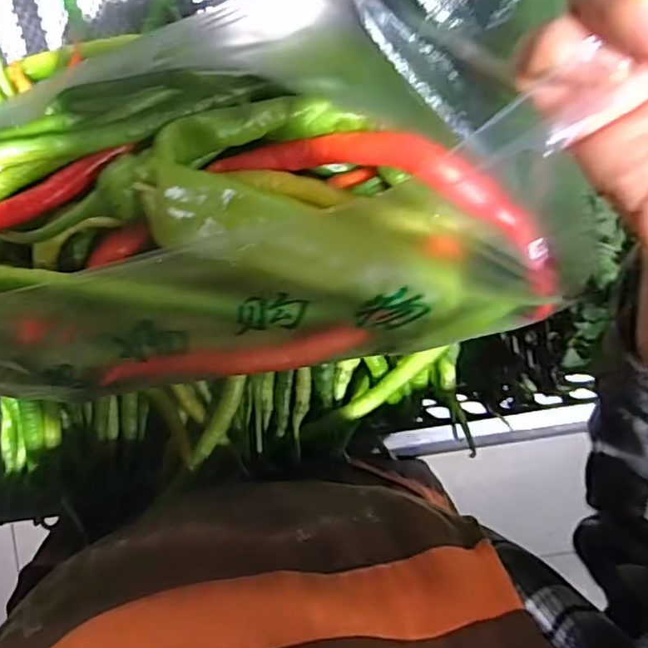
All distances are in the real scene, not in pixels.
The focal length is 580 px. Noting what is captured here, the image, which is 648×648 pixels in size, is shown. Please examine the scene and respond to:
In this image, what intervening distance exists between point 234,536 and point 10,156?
0.216m

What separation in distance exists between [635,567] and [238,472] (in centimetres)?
23.2

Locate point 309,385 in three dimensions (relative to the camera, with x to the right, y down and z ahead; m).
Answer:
(-0.018, 0.044, 0.432)

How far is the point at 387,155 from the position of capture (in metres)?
0.269

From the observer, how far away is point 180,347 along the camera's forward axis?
0.263m

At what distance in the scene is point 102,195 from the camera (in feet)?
0.798

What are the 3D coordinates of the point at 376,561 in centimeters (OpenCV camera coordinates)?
(2.0, 11.5, 30.1)

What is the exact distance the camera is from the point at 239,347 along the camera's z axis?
307 millimetres

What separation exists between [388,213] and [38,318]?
171 mm

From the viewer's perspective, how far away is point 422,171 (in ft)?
0.876

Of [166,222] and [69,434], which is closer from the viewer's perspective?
[166,222]

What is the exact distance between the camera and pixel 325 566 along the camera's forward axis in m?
0.294

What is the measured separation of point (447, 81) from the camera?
22.6cm

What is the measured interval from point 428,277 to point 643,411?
0.314ft

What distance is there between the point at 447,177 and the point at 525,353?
294mm

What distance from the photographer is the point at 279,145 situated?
0.283 meters

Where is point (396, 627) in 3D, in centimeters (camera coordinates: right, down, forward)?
(2.5, 12.7, 26.1)

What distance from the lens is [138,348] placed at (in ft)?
0.839

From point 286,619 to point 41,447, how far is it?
0.806 ft
